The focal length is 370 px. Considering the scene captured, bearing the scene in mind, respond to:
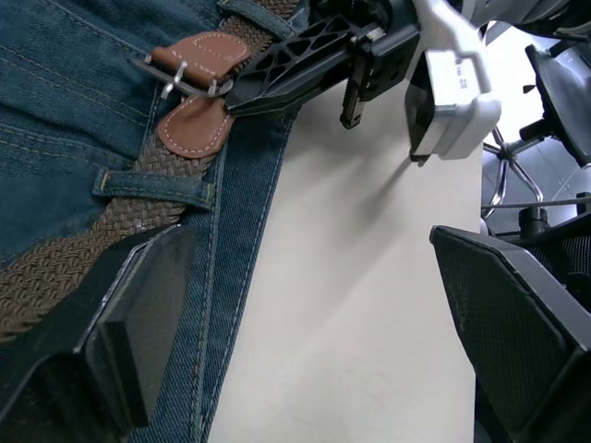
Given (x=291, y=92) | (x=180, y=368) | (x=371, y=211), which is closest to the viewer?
(x=180, y=368)

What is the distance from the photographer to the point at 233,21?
0.221 metres

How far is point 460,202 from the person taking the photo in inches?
10.34

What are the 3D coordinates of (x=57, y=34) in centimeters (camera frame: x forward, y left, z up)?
(18.4, 12.1, 9.5)

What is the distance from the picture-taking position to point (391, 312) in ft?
0.692

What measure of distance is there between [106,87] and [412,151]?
6.33 inches

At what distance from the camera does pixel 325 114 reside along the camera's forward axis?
244mm

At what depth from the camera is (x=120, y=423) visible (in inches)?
2.52

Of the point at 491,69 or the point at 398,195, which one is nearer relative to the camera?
the point at 491,69

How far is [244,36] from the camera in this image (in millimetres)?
214

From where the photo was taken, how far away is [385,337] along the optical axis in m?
0.204

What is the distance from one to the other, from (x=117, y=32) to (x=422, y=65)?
0.528ft

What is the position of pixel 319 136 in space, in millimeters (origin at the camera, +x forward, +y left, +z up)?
(235, -16, 54)

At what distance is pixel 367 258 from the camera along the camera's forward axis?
0.713ft

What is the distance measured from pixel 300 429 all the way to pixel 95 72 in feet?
0.670

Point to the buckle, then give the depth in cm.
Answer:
[180, 76], 17.7 cm

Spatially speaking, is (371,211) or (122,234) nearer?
(122,234)

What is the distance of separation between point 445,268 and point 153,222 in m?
0.118

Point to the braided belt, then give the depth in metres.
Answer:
(176, 152), 0.168 metres
